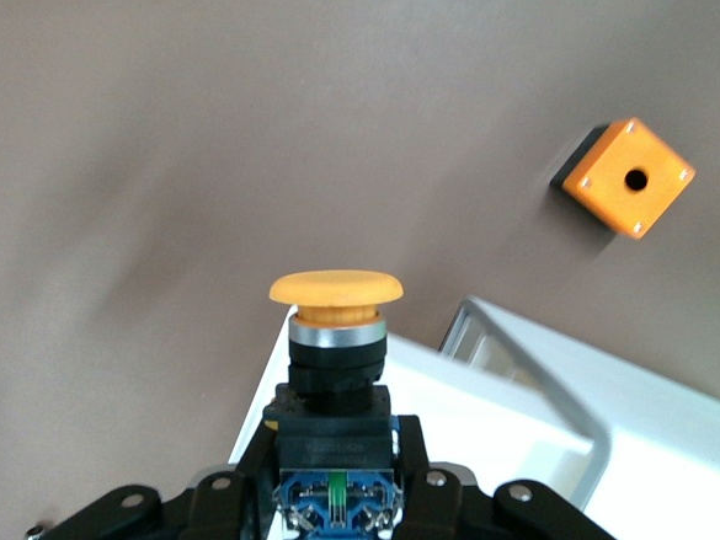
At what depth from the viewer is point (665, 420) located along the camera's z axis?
0.28 m

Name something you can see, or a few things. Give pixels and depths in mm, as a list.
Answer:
- yellow button (336, 338): 134 mm

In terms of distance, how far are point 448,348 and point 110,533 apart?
1.350ft

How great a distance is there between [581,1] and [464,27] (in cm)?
11.1

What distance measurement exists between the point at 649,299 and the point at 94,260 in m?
0.57

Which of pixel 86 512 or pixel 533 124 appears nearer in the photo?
pixel 86 512

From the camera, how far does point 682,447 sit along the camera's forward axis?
0.23 meters

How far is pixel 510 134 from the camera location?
1.496ft

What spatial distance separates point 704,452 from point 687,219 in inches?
12.68

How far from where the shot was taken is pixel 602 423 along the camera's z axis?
0.22 metres

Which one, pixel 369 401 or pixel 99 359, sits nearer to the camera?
pixel 369 401

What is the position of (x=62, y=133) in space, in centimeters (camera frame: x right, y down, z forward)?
(-28.3, -13.0, 45.4)

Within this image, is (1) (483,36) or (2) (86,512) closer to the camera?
(2) (86,512)

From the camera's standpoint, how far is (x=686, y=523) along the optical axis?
22.2 centimetres

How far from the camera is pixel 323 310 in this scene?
0.14 metres

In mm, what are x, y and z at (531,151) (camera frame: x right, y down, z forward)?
(167, -116, 459)

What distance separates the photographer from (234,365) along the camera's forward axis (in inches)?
19.88

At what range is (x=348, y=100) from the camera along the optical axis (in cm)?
44.9
